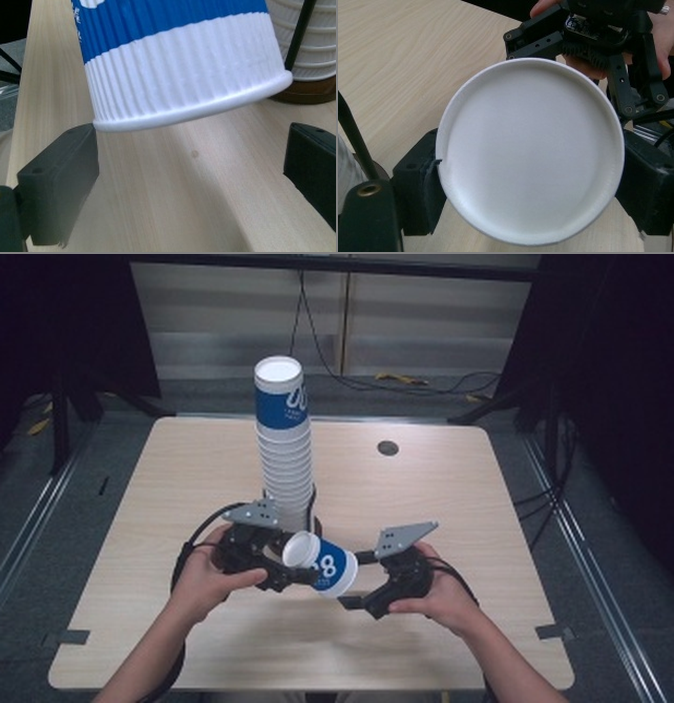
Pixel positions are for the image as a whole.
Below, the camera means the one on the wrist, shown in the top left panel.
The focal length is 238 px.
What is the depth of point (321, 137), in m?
0.08
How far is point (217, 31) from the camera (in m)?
0.06
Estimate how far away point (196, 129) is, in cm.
19.4
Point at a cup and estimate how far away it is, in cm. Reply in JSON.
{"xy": [173, 56], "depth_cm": 6.0}
